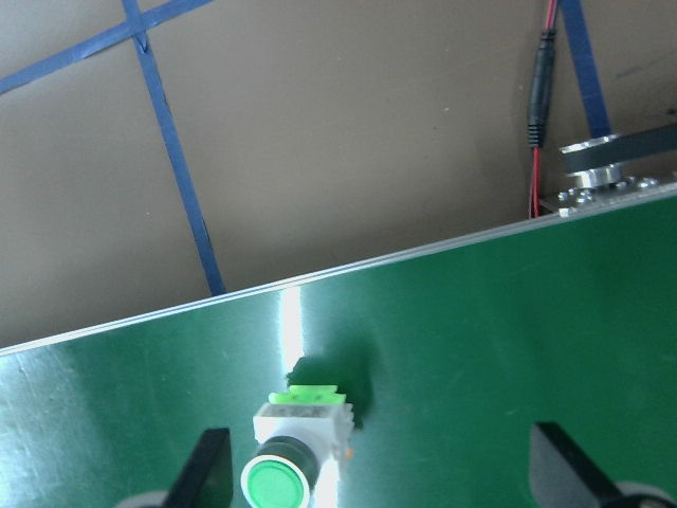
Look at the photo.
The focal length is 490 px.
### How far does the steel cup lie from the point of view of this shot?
I can't spot any steel cup.

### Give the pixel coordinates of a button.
(291, 457)

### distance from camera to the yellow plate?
I can't find the yellow plate in this picture.

